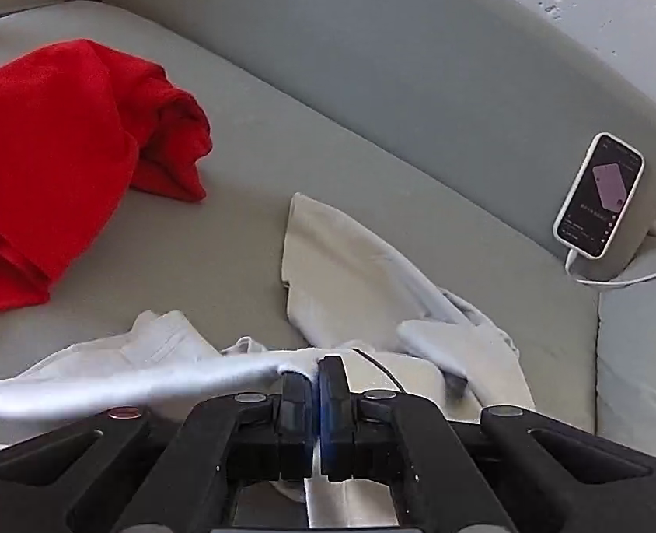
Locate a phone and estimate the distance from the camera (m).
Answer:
(600, 195), 0.701 m

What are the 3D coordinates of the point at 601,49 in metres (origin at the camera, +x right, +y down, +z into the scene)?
(0.414, -0.320, 0.756)

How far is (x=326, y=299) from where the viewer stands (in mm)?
458

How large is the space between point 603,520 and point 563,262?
71.2cm

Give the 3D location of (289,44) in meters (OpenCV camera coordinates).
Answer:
(-0.051, -0.295, 0.731)

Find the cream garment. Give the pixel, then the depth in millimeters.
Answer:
[359,269], 517 millimeters

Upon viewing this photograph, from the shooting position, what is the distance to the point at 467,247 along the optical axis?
0.633m

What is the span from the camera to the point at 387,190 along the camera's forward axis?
0.642 metres

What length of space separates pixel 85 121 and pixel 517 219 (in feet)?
1.827

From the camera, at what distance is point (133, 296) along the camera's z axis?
367 millimetres

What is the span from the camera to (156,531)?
0.206 ft

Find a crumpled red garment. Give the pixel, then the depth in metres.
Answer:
[1,176], 0.304 metres

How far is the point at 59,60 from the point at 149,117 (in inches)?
3.33

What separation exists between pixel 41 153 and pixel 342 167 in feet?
1.196

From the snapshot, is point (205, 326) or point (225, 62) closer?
point (205, 326)

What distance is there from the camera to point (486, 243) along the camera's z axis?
65.6cm

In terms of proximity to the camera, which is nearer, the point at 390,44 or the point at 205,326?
the point at 205,326

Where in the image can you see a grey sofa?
(17, 51)

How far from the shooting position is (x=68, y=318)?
12.63 inches

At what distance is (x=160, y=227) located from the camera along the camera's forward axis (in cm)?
43.9

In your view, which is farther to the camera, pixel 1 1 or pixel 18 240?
pixel 1 1

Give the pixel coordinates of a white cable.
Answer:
(654, 276)
